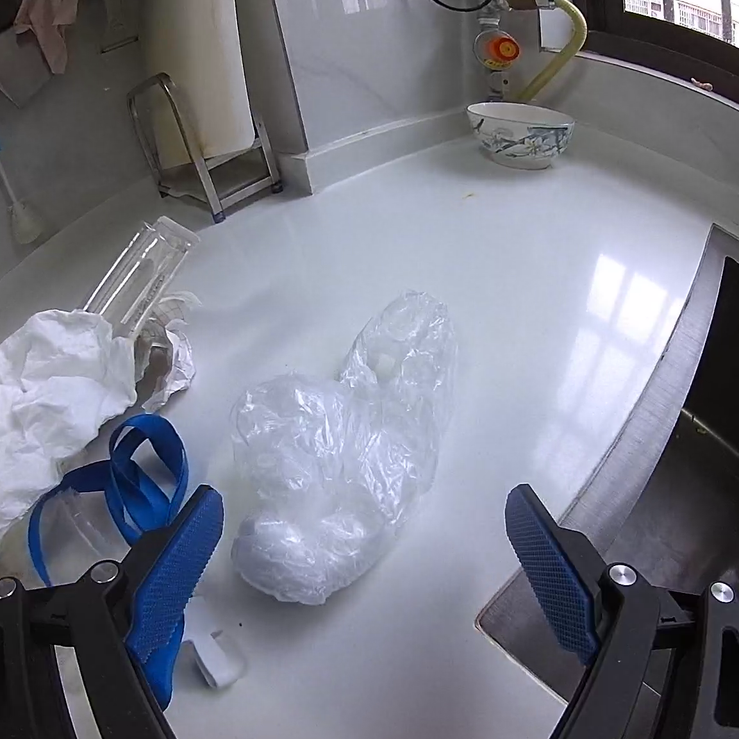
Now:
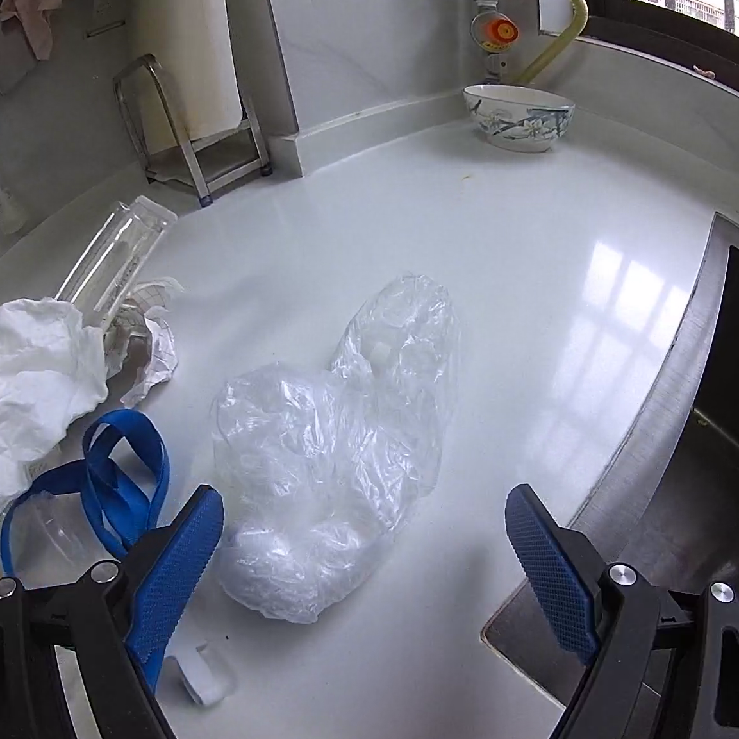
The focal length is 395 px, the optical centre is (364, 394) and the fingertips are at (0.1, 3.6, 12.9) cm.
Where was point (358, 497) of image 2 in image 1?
[364, 492]
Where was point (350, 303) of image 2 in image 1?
[358, 318]
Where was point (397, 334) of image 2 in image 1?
[400, 348]
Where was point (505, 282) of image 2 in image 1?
[507, 297]
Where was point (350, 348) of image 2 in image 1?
[357, 360]
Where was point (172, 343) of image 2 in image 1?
[190, 354]
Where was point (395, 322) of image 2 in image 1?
[398, 336]
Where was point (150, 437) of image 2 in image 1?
[171, 440]
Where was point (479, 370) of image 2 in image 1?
[480, 380]
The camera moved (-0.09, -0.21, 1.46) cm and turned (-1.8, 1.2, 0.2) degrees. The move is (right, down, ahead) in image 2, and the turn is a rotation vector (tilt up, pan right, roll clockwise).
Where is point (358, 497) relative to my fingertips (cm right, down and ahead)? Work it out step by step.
Same point in image 1: (364, 492)
Lens distortion: small
With the camera's turn undone = (364, 492) rotated by (1.8, -1.2, -0.2) degrees = (356, 479)
Shift in y = 479 - 497 = -18 px
Pixels from centre = 479 - 394 = 85 px
Depth = (focal length * move down - pixels from centre * move ahead) / shift = (395 * (-0.21) - 85 * 1.46) / (-18) = (-82.95 - 124.1) / (-18) = -207.05 / (-18) = 11.5 cm
Right of the camera = (x - centre x) * depth / focal length = (358 - 364) * 11.5 / 395 = -0.2 cm
Down from the camera = (y - centre y) * depth / focal length = (497 - 394) * 11.5 / 395 = 3.0 cm
Offset = (right, down, depth) - fingertips = (-0.2, 3.0, 11.5) - (0.1, 3.6, 12.9) = (-0.3, -0.6, -1.4) cm
Between the fingers? yes
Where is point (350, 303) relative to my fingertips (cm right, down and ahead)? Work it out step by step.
Same point in image 1: (358, 318)
Lens distortion: small
With the camera's turn undone = (358, 318) rotated by (1.8, -1.2, -0.2) degrees = (349, 305)
Shift in y = 305 - 303 = 2 px, too small to triangulate
Depth by eye ≈ 20.6 cm
Right of the camera = (x - centre x) * depth / focal length = (350 - 364) * 20.6 / 395 = -0.7 cm
Down from the camera = (y - centre y) * depth / focal length = (303 - 394) * 20.6 / 395 = -4.7 cm
Offset = (right, down, depth) - fingertips = (-0.7, -4.7, 20.6) - (0.1, 3.6, 12.9) = (-0.8, -8.3, 7.7) cm
Between the fingers? no
